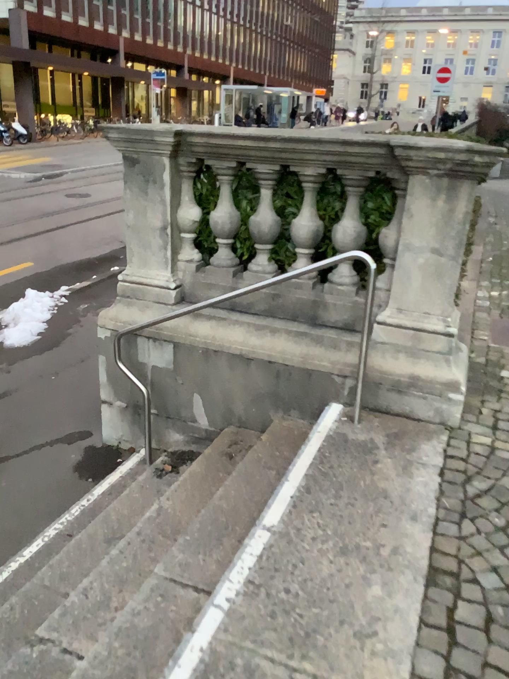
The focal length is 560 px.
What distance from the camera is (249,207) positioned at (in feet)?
11.4

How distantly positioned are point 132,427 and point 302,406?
1.26 m

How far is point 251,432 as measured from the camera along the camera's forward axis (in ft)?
11.3

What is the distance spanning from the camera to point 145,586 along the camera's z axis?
2.12m

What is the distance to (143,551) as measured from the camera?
243 centimetres

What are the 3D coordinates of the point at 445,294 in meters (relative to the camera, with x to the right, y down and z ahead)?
(1.03, -0.20, 3.00)

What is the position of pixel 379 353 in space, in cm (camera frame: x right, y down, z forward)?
(70, 12, 312)

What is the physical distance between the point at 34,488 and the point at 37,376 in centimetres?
151

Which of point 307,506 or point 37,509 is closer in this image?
point 307,506

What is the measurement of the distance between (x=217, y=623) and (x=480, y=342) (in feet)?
9.65

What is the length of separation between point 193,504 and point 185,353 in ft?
3.66

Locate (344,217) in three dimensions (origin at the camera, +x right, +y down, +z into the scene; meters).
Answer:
(0.52, -0.65, 3.19)

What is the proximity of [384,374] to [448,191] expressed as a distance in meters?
1.02

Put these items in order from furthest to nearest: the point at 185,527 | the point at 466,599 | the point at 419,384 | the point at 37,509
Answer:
1. the point at 37,509
2. the point at 419,384
3. the point at 185,527
4. the point at 466,599

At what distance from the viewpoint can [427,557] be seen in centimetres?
206

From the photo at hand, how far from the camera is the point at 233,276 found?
3518 millimetres

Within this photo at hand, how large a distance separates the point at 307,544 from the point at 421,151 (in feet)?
6.43

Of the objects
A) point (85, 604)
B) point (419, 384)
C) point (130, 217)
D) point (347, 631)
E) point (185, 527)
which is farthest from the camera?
point (130, 217)

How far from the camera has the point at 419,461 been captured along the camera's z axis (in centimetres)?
264

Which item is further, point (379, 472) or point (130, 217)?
point (130, 217)

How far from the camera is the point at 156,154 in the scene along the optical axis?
335cm

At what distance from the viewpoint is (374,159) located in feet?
9.66
